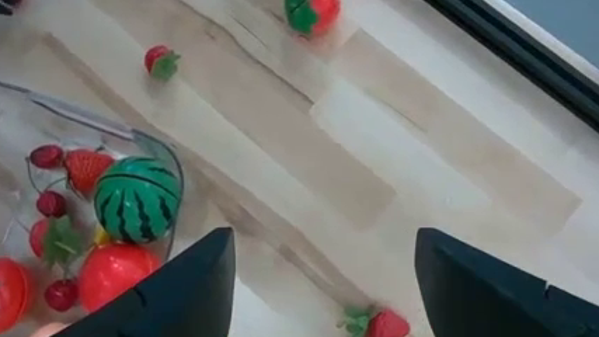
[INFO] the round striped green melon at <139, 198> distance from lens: 30.4 centimetres
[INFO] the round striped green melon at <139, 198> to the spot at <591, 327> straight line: 28.3 centimetres
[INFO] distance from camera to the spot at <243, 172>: 36.8 centimetres
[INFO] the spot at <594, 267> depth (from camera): 34.5 centimetres
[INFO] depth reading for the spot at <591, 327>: 6.2 centimetres
